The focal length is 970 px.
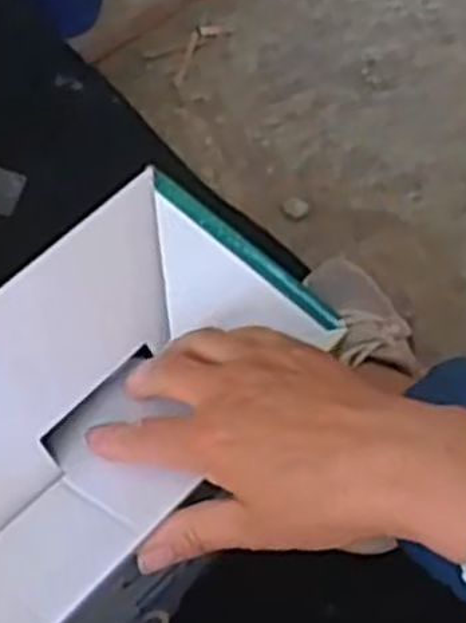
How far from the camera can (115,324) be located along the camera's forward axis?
1.588 ft

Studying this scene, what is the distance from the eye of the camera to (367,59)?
3.469 ft

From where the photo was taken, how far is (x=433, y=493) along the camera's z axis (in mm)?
357

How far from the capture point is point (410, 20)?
108.4cm

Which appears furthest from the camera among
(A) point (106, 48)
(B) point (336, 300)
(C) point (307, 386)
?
(A) point (106, 48)

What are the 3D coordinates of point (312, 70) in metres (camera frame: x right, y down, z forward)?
(0.083, -0.255, 1.034)

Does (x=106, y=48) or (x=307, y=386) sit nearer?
(x=307, y=386)

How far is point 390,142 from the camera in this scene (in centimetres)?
99.7

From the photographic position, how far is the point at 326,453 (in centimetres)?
37.6

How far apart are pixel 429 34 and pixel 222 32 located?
22.5 cm

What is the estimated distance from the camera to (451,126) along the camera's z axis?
102.5 cm

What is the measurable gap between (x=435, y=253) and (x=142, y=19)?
0.382m

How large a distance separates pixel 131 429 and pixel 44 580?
7.5 cm

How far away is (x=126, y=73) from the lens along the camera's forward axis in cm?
98.8

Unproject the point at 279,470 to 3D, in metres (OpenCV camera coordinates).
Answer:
(0.017, 0.062, 0.384)

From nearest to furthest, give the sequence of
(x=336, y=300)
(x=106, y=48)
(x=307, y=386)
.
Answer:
1. (x=307, y=386)
2. (x=336, y=300)
3. (x=106, y=48)

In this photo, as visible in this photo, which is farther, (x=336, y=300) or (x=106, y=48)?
(x=106, y=48)

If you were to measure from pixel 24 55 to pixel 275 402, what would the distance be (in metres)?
0.618

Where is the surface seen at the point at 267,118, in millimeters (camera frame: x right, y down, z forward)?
(34, -198, 1001)

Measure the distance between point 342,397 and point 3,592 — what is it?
169mm

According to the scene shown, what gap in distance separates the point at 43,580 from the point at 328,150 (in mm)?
652

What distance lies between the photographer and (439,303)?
90.7 cm
